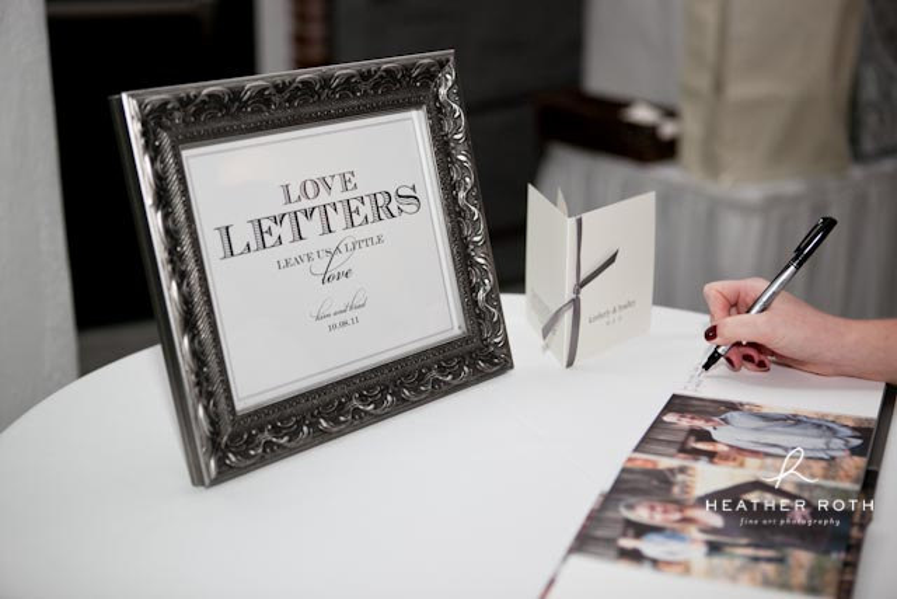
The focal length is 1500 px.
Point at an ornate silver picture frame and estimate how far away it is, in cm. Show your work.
Location: (310, 250)
Edge pixels: (293, 452), (323, 69)
Apparent span = √((323 - 293)² + (452 - 69)²) = 384 px
Real span ≈ 29.5 cm
Depth = focal length × real span / apparent span = 1500 × 29.5 / 384 = 115.2 cm
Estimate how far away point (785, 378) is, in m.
1.26
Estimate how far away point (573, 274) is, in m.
1.26
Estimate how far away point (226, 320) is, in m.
1.11
